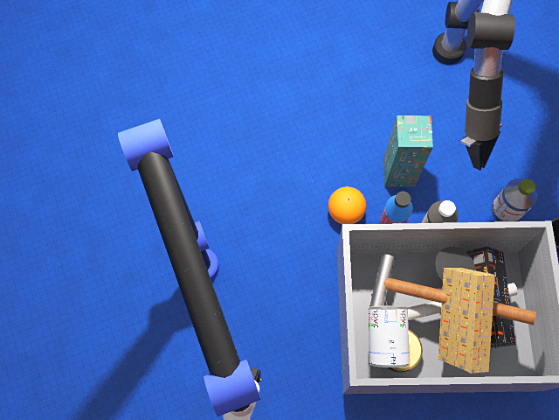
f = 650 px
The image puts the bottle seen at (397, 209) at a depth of 130 centimetres.
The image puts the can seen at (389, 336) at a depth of 120 centimetres.
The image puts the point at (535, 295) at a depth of 131 centimetres.
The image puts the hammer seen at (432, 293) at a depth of 125 centimetres.
